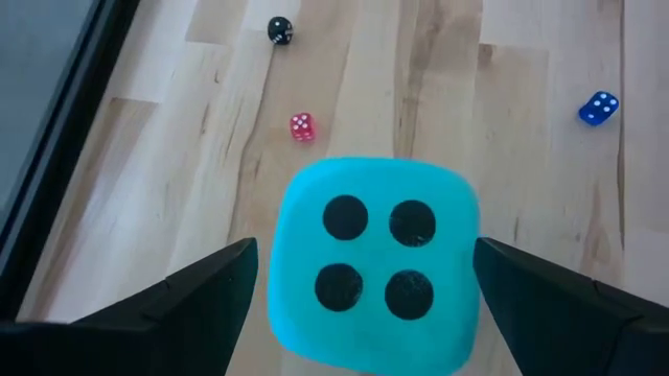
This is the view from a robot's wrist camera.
**how far is the teal die at (373, 264) in front of gripper along the direction its pointing**
Approx. 0.010 metres.

**What lateral offset separates the teal die at (373, 264) from the gripper's fingertips?**
Just about 0.003 metres to the right.

**Tell me the up/down offset of the teal die at (373, 264) relative to the end effector's line of sight in the wrist image.**
Nudge it 0.012 metres down.

